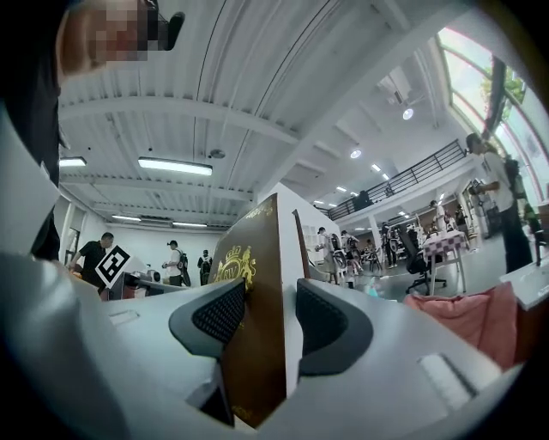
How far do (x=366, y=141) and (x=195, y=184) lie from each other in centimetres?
762.8

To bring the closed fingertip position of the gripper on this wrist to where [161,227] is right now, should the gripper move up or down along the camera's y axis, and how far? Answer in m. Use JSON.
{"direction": "down", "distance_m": 0.360}

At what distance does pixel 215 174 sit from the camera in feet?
7.896

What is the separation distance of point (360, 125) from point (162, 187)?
7.371 metres

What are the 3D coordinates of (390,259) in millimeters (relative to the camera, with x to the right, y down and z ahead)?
(4047, 1513, 3417)

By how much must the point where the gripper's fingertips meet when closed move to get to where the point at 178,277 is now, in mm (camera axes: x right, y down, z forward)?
(-2182, 1367, 2344)

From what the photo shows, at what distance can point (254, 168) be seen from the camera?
2371mm

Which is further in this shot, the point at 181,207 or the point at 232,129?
the point at 181,207

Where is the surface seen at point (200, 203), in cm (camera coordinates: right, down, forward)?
(-210.5, -36.9, 344.7)

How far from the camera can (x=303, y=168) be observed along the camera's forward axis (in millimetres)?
7303

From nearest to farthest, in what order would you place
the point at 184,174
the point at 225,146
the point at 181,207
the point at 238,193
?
the point at 225,146, the point at 184,174, the point at 238,193, the point at 181,207

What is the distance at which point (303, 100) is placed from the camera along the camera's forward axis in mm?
1225

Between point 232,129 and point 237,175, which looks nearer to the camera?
point 232,129

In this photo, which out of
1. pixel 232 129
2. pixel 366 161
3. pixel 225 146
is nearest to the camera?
pixel 232 129

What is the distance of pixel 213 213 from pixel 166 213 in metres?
1.564

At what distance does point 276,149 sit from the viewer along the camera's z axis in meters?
1.977

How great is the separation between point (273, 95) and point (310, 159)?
6035mm

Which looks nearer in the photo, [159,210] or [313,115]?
[313,115]

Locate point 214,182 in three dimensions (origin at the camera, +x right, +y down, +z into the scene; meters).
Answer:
(-1.297, -0.733, 2.653)

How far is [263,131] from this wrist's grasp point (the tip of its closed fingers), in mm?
1745

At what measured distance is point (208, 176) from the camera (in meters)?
2.428

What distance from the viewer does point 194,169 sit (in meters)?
1.712

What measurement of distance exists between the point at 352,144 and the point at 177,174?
24.213 ft

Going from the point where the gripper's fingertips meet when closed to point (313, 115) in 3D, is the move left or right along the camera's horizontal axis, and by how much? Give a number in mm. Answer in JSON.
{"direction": "right", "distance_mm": 519}

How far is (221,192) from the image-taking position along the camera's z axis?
2.884m

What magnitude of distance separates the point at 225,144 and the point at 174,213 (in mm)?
3301

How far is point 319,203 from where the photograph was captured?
8338 millimetres
